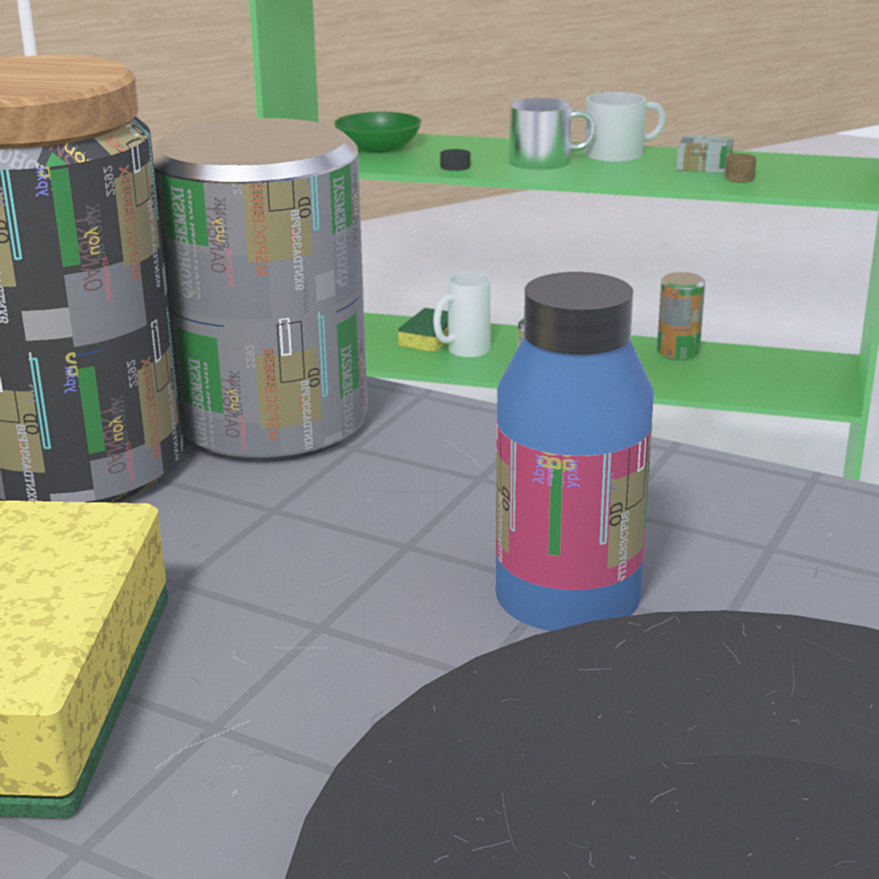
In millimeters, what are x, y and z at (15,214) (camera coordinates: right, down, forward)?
(-129, -68, 422)

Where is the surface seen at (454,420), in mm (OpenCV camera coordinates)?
(6, -7, 536)

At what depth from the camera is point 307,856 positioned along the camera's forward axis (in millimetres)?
301

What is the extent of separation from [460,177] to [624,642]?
161.0 cm

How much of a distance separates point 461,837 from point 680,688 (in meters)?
0.078

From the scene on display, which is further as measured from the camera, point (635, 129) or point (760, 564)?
point (635, 129)

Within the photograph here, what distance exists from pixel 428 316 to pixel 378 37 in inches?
64.67

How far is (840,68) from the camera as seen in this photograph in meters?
4.485

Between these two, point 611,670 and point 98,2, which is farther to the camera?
point 98,2

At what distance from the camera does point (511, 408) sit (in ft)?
1.264

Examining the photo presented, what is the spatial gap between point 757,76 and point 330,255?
4114 millimetres

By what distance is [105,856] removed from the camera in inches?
12.84

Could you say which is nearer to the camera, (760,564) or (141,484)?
(760,564)

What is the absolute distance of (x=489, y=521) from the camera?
0.465 meters

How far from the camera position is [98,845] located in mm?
329

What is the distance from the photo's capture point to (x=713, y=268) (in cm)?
341.5

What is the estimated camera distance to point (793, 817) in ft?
1.082
